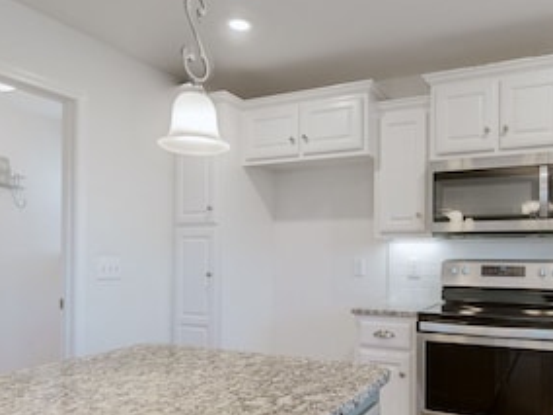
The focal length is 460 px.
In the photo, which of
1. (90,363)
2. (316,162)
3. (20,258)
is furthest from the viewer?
(20,258)

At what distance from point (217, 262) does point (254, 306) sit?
457 mm

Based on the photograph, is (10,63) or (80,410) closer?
(80,410)

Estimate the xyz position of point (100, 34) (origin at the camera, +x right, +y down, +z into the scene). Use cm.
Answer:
(-92, -93, 286)

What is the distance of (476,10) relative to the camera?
7.27 feet

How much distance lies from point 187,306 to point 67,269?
744 mm

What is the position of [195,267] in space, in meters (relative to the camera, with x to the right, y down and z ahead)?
(-0.49, 0.41, 3.13)

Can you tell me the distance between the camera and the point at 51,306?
436cm

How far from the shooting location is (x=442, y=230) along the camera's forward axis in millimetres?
2456

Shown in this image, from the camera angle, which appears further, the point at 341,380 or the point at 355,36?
the point at 355,36

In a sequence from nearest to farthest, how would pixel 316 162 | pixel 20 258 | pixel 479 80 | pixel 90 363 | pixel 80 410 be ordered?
1. pixel 80 410
2. pixel 90 363
3. pixel 479 80
4. pixel 316 162
5. pixel 20 258

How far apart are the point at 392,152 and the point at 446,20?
76cm

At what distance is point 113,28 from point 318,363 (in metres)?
2.24

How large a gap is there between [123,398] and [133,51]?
2431 millimetres

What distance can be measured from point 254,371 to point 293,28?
1.91 meters

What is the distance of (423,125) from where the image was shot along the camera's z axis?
265 cm

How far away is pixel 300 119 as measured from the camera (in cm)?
298

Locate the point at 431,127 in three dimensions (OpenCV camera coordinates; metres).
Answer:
(0.90, -0.45, 2.57)

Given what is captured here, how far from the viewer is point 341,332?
10.3 feet

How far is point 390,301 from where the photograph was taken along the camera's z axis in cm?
288

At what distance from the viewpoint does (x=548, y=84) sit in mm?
2244

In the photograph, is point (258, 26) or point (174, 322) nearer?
point (258, 26)

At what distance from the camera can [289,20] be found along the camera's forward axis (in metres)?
2.49
